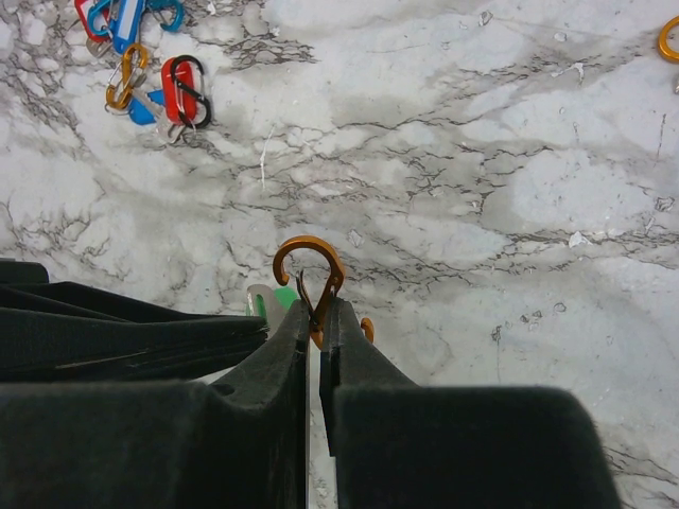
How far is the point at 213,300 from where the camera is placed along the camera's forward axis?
0.29m

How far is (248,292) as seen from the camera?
0.914 feet

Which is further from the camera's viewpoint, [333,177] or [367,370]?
[333,177]

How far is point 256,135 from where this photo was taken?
11.03 inches

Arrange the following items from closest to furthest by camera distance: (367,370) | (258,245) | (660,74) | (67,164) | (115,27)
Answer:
(367,370) < (660,74) < (258,245) < (115,27) < (67,164)

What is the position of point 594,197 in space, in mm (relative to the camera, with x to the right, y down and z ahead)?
(133, -31, 218)

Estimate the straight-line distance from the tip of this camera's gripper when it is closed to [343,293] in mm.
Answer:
114

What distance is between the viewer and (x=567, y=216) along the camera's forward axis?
0.728 feet

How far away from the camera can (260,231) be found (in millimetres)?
281

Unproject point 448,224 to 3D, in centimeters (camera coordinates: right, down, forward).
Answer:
(6.2, -1.9, 24.2)

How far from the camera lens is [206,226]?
0.29m

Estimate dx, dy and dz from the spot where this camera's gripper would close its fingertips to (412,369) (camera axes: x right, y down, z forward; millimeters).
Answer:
(49, 50, 101)

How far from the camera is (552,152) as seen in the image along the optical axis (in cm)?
22.4

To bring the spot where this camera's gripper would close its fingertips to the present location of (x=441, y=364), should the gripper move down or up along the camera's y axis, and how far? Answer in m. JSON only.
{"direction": "down", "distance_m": 0.045}

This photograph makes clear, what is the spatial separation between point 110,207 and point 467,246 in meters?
0.27

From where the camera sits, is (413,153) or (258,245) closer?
(413,153)

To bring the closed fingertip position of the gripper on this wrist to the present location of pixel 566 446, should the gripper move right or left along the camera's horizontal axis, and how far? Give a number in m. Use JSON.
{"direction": "right", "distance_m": 0.024}

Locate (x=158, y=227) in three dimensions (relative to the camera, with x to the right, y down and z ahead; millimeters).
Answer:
(-135, -21, 307)

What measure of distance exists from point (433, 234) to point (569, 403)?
21.5 cm

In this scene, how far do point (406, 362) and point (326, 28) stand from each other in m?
0.21

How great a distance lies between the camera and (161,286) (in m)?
0.31

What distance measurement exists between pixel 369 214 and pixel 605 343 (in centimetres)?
14.6

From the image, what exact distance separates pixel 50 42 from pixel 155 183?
0.16 m

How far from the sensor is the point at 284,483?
0.213ft

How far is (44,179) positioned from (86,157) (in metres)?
0.05

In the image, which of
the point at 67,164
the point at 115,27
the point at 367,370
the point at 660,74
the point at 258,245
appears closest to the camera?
the point at 367,370

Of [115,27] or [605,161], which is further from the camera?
[115,27]
